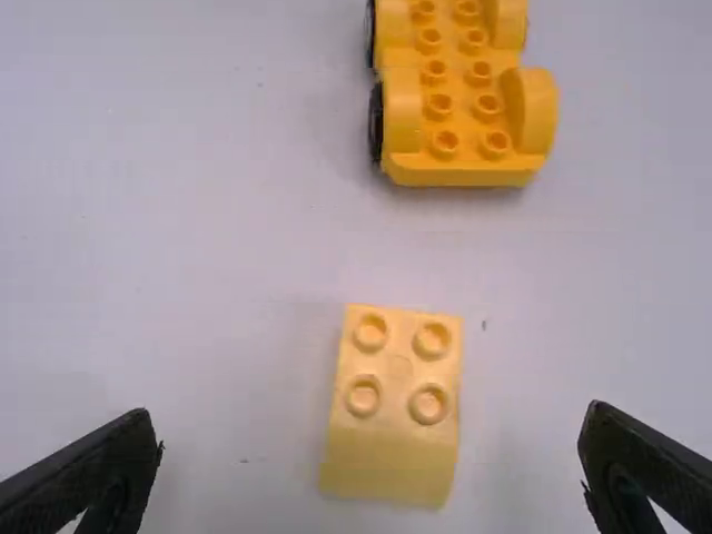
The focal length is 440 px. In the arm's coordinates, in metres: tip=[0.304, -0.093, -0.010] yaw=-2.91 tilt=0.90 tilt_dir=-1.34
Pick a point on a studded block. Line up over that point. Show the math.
Studded block: at (395, 404)
Where the gripper would land: (368, 434)
Offset right in the image ≈ 0.008 m
Offset up in the image ≈ 0.006 m
Image right, in the arm's axes = (cos(yaw), sin(yaw)) = (cos(-2.91), sin(-2.91)) = (-0.973, -0.230)
Image up, in the arm's axes = (-sin(yaw), cos(yaw)) = (0.230, -0.973)
Move = offset right × image right + offset up × image up = 0.008 × (-0.973, -0.230) + 0.006 × (0.230, -0.973) = (-0.006, -0.008) m
Goal = tip + move = (0.304, -0.093) + (-0.006, -0.008) = (0.298, -0.101) m
Distance to move = √((-0.006)² + (-0.008)²) = 0.010 m
Lined up before the move (within 0.02 m)? 0.010 < 0.02, so yes
